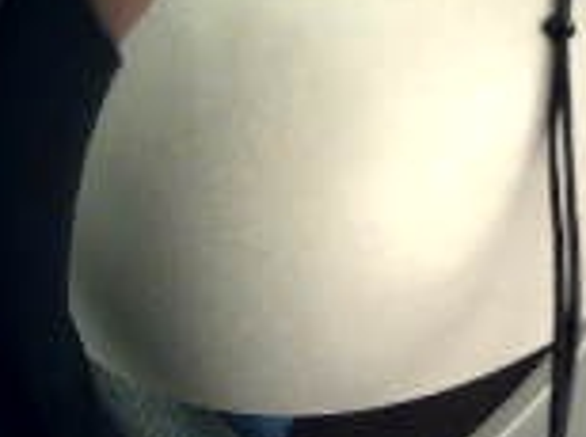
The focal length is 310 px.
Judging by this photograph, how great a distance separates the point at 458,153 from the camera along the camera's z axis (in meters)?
0.103

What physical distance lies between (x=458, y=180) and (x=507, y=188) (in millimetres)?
23

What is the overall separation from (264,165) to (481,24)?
0.334ft

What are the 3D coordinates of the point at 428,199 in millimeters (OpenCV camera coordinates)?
(49, -6, 107)

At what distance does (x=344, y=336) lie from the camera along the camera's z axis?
122mm

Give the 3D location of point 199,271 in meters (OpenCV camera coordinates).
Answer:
(-0.038, 0.021, 0.124)

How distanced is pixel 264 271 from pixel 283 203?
0.027 m

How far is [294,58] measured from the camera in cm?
10.4

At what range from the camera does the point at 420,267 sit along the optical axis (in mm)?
113

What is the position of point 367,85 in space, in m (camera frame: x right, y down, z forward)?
(0.024, -0.047, 0.102)

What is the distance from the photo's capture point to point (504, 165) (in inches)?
3.97

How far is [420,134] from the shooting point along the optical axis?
103 mm

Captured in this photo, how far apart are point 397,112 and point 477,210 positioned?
0.164ft

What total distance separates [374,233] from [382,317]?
3.4 cm

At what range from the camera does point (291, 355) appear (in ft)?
0.414

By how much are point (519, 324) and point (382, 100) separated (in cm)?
11.7

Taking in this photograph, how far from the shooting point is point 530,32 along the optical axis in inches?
3.39

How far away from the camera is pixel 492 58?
0.303 ft
